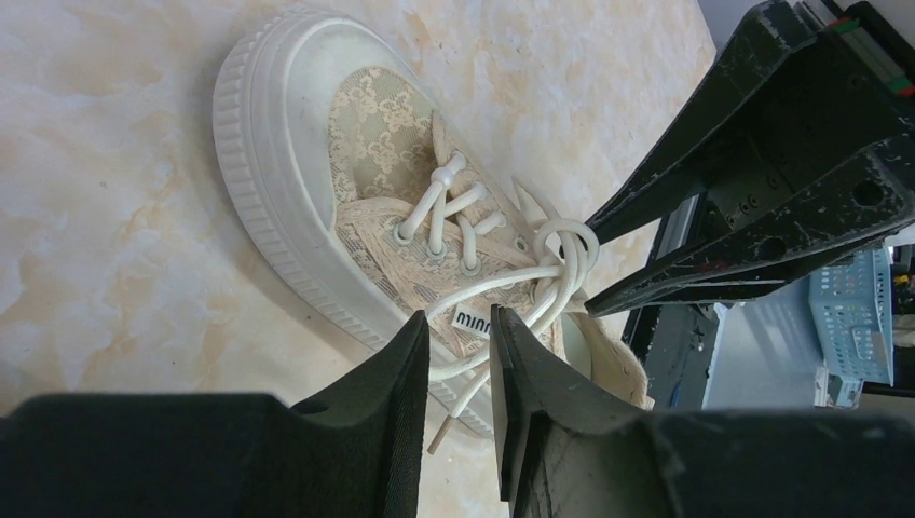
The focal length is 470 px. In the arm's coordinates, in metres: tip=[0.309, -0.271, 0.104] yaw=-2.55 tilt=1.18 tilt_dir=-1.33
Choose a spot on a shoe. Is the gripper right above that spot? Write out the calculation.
Shoe: at (385, 226)
Going straight down, the gripper lands at: (364, 324)
Error right in the image ≈ -0.007 m, after correcting for the viewing angle (in raw pixels, the point is right of the landing spot)
Error up in the image ≈ 0.037 m
Image right, in the arm's axes = (cos(yaw), sin(yaw)) = (cos(-2.55), sin(-2.55)) = (-0.830, -0.558)
Image up, in the arm's axes = (-sin(yaw), cos(yaw)) = (0.558, -0.830)
Move = error right · image right + error up · image up = -0.007 · (-0.830, -0.558) + 0.037 · (0.558, -0.830) = (0.026, -0.027) m
Goal = tip + move = (0.309, -0.271) + (0.026, -0.027) = (0.335, -0.298) m
Length of the move = √(0.026² + (-0.027)²) = 0.037 m
Lined up (within 0.02 m)? 0.037 ≥ 0.02, so no
